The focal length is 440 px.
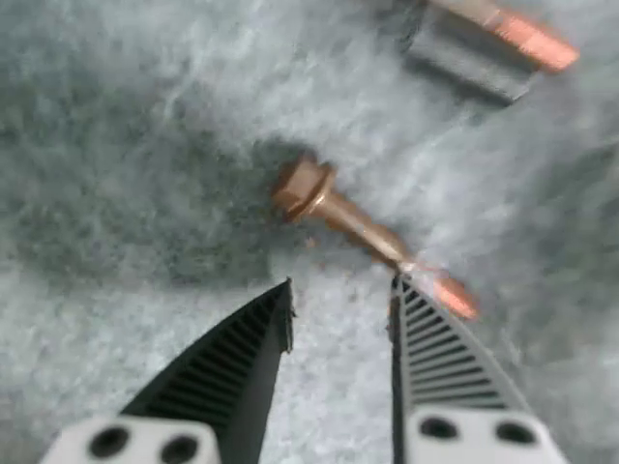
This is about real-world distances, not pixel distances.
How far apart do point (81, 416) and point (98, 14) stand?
0.116 metres

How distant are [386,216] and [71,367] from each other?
0.105m

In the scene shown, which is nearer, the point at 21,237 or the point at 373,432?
the point at 21,237

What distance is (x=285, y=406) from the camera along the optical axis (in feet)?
0.460

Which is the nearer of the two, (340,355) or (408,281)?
(408,281)

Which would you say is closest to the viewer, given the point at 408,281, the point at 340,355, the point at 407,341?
the point at 407,341

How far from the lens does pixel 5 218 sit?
0.121m

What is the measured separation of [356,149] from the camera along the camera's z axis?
0.434 ft

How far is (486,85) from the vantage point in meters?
0.129

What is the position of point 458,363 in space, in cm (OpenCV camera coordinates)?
(3.1, 2.7, 9.1)

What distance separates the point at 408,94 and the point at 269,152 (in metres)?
0.046

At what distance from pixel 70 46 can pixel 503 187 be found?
134 mm

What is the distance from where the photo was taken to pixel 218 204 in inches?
5.05

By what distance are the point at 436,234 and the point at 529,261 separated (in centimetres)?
3.4

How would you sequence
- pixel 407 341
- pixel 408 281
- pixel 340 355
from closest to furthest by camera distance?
1. pixel 407 341
2. pixel 408 281
3. pixel 340 355

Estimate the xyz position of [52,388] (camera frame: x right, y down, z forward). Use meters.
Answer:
(-0.076, 0.046, 0.130)

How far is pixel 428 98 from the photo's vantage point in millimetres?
133

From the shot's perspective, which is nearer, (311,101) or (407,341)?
(407,341)

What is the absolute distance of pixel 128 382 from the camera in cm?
13.2

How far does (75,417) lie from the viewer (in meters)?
0.132

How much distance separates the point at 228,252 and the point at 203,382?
4.6 cm

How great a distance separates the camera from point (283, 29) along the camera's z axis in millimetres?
125

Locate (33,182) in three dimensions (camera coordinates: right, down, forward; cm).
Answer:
(-7.6, -1.4, 12.0)
